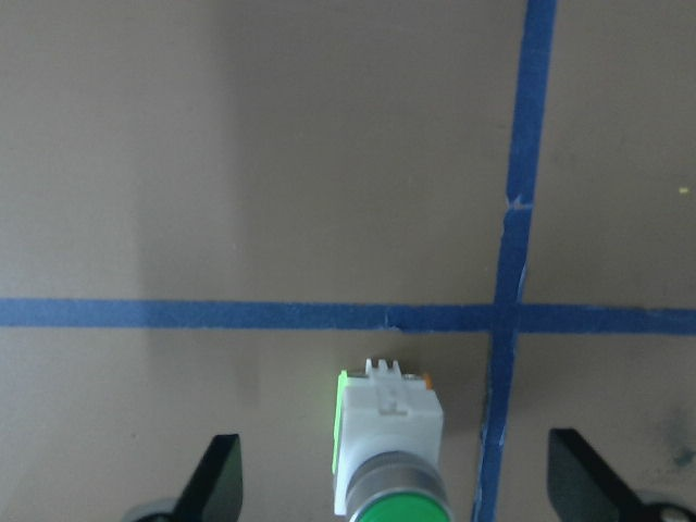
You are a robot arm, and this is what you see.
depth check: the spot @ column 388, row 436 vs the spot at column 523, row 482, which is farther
The spot at column 523, row 482
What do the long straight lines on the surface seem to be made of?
They seem to be made of strips of adhesive tape.
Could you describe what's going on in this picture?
A gripper is looking down at a plain brownish-grey surface marked with crossing blue lines. Near the bottom, between its dark fingers, is a white blocky object with a silver ring and a round green end. The rest of the surface is mostly empty, with faint shadows and a few small marks.
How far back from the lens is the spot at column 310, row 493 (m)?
0.190 m
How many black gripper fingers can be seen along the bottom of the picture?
There are two black gripper fingers, one on each side.
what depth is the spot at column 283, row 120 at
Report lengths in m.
0.159 m
